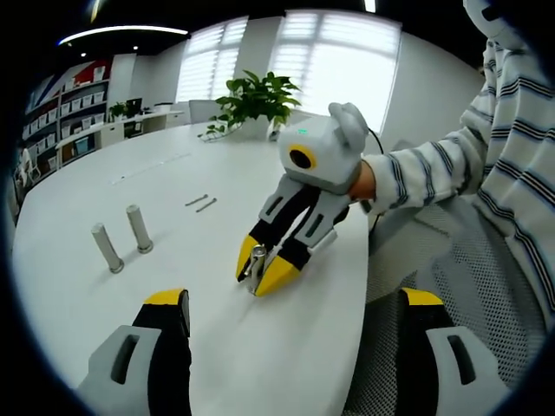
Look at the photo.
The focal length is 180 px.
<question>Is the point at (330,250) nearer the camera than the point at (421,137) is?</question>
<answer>yes</answer>
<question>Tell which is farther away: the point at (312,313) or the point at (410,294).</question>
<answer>the point at (312,313)</answer>
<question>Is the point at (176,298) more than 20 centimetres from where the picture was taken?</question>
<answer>no</answer>
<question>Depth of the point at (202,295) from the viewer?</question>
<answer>16.8 centimetres</answer>
